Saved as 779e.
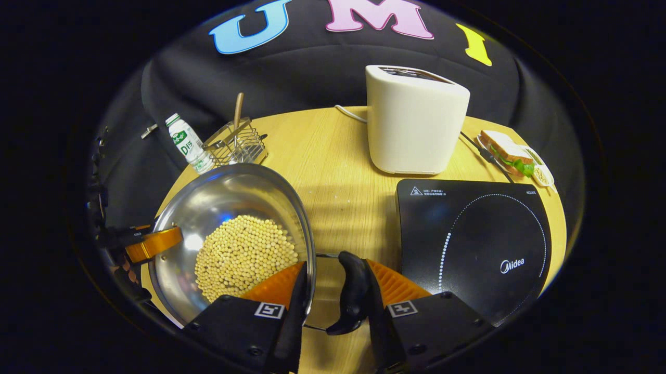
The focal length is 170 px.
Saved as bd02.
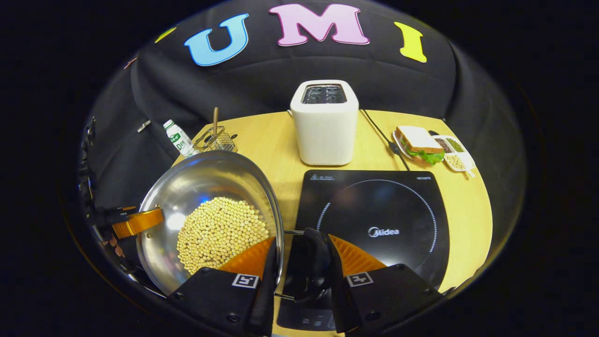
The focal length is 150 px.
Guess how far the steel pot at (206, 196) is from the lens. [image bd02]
About 21.3 centimeters from the camera.
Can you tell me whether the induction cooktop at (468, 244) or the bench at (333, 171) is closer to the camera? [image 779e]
I'd say the induction cooktop.
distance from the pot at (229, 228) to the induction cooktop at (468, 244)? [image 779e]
It comes to 29.3 centimeters.
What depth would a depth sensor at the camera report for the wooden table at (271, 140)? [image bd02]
45.8 centimeters, roughly.
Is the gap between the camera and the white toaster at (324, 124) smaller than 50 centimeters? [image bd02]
yes
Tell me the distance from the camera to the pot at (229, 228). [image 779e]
Roughly 19.7 centimeters from the viewpoint.
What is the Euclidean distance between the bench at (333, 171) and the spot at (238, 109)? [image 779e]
Approximately 23.7 centimeters.
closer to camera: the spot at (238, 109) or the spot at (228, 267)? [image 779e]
The closer one is the spot at (228, 267).
